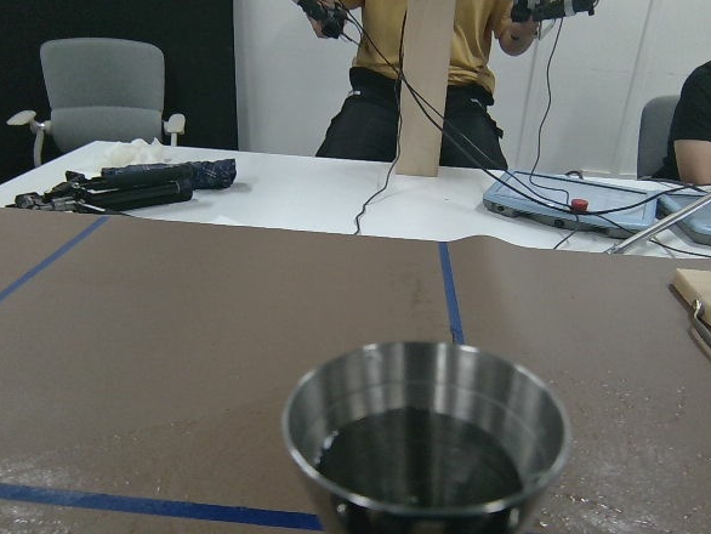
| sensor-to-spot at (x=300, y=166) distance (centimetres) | 126.3 |
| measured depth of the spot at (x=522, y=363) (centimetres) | 44.6 |
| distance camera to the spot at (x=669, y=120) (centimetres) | 168.7 |
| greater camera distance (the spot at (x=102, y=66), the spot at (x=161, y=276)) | spot at (x=102, y=66) |
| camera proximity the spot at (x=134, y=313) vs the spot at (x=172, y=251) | spot at (x=134, y=313) |
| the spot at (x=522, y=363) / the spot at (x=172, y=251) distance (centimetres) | 37.2 |
